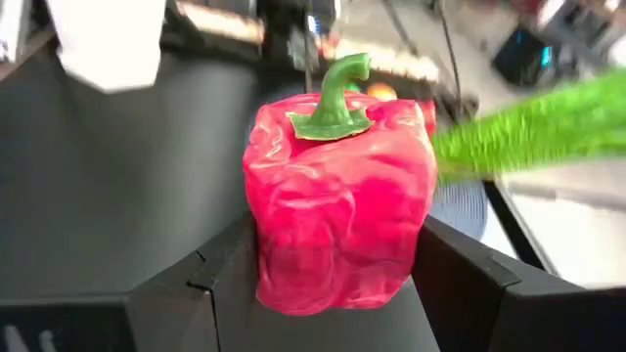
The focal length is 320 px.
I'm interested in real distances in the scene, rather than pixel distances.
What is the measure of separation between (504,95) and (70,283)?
3.366 metres

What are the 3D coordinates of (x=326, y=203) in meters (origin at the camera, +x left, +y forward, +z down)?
(-0.004, 0.080, 0.008)

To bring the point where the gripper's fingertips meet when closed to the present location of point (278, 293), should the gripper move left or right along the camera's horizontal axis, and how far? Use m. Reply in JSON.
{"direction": "left", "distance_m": 0.020}

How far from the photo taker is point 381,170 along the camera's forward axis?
0.079 meters

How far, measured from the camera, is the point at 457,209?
0.449 metres

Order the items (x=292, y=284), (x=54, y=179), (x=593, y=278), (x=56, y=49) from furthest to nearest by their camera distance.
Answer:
1. (x=593, y=278)
2. (x=56, y=49)
3. (x=54, y=179)
4. (x=292, y=284)

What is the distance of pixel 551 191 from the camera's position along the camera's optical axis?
6.764 ft

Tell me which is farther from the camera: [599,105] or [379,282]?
[599,105]

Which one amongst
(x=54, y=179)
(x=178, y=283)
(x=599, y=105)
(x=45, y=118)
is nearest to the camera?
(x=178, y=283)

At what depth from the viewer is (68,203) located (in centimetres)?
30.9

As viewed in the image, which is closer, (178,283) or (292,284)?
(178,283)

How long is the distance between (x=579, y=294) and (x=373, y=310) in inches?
11.79

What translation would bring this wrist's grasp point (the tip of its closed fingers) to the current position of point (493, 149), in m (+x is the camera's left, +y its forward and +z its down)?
(-0.163, 0.191, -0.041)

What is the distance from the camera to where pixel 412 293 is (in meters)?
0.343

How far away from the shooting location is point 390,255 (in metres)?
0.090

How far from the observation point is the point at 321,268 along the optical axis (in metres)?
0.087

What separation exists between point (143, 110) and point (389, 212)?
1.398ft

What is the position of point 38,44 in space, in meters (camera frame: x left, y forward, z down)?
(0.393, 0.453, -0.185)

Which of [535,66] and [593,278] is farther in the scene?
[535,66]

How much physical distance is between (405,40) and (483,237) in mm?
2933

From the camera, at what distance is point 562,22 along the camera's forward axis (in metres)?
3.067

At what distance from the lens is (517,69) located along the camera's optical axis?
9.586 ft

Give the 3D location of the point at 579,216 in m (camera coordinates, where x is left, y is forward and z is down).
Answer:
(-1.674, 1.955, 0.274)

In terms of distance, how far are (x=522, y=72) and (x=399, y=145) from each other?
351.6 cm

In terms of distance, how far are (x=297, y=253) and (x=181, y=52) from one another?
549 millimetres

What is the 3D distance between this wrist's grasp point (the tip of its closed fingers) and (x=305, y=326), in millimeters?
219

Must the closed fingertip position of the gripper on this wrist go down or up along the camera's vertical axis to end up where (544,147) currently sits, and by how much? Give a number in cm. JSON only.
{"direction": "up", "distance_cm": 4.1}
